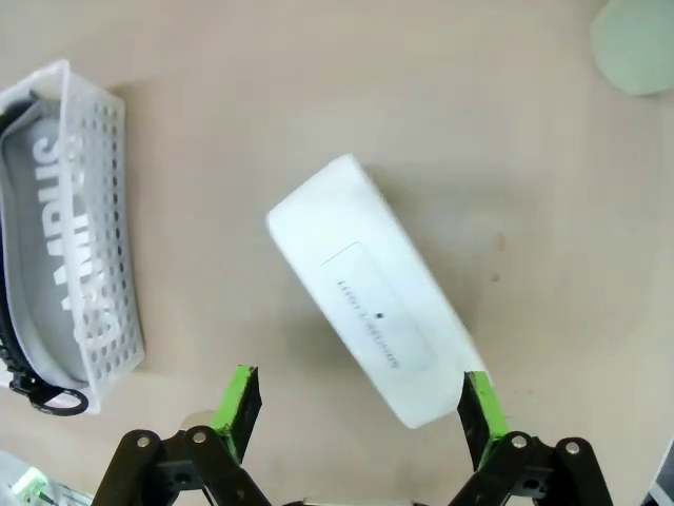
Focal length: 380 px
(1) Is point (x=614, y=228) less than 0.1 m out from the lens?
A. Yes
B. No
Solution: B. No
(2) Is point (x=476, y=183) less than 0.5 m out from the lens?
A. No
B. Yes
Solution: B. Yes
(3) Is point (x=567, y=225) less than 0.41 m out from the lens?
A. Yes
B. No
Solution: A. Yes
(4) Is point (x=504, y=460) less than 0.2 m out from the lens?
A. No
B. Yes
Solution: B. Yes
